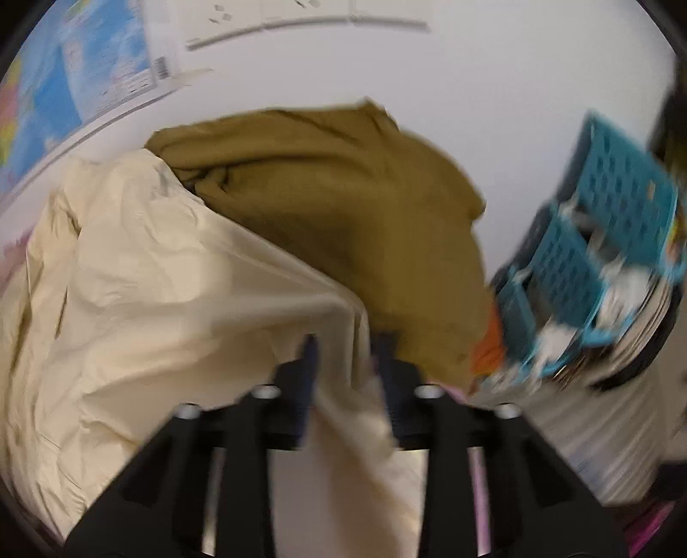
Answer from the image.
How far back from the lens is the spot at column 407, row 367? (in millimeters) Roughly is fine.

Around 88 millimeters.

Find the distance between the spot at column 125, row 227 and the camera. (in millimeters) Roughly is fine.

Around 159 millimeters.

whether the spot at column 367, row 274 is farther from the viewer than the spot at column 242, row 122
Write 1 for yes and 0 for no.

0

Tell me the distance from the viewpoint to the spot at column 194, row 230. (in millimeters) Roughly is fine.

Around 165 millimeters.

